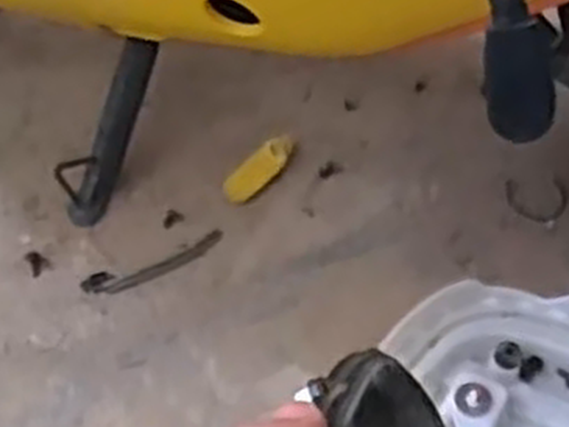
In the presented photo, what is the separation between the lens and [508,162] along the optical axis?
0.946m

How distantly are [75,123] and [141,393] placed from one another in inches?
10.99

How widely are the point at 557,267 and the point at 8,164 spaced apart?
1.529 ft

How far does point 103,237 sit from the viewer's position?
3.008 ft

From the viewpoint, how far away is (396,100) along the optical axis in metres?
0.987

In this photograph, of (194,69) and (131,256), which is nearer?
(131,256)

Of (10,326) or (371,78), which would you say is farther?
(371,78)

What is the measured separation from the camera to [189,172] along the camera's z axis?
95.2cm

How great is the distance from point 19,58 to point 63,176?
0.169 m

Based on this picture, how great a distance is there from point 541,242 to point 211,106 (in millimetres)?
304

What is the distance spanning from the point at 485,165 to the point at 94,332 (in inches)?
13.76

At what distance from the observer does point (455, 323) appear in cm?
84.0

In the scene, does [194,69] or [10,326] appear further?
[194,69]

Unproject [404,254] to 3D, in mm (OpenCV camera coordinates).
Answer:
(97, 33, 911)

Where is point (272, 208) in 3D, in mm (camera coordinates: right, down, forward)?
(-10, -4, 936)

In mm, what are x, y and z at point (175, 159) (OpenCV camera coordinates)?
(-92, -45, 958)

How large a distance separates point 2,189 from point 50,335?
0.157 metres

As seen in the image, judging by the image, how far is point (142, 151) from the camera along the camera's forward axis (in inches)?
37.82

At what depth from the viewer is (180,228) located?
3.024ft

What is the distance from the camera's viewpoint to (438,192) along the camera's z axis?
3.078ft

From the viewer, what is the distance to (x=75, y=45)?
1.035m
